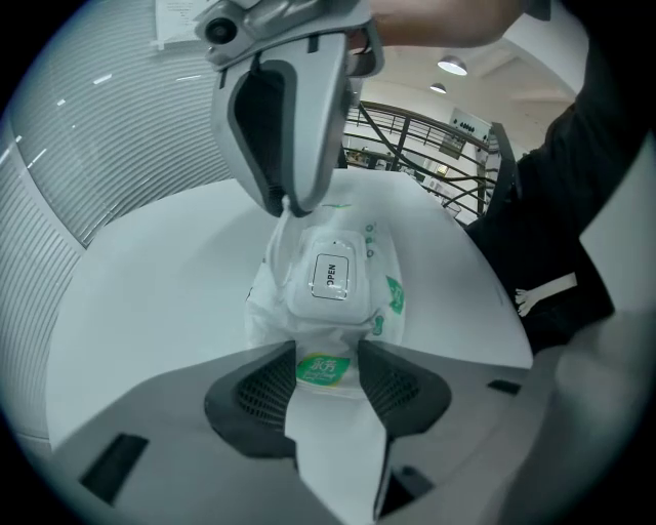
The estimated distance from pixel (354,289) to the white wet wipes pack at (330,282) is 0.8 inches.
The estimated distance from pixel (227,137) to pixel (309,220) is 4.0 inches.
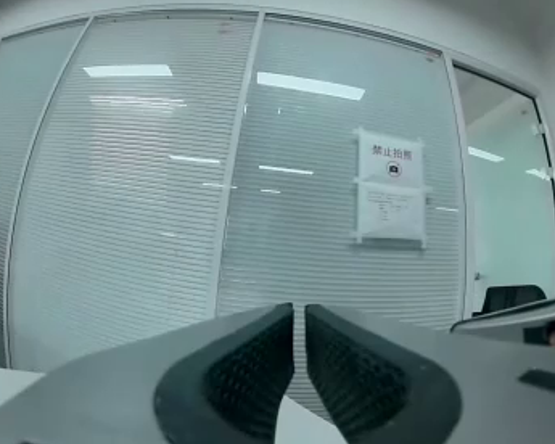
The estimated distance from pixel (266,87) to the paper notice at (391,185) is 28.6 inches.
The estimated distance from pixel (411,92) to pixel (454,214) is 26.2 inches.
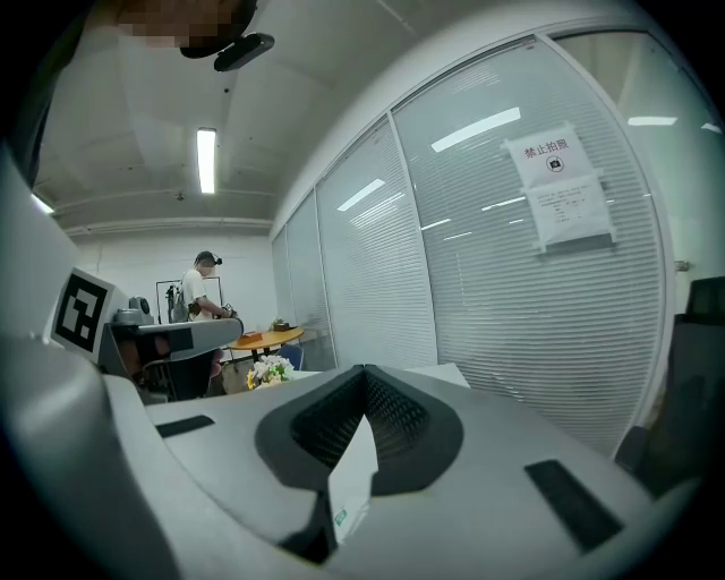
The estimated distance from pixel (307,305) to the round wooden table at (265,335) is 30.1 inches.
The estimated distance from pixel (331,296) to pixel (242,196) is 140.1 inches.
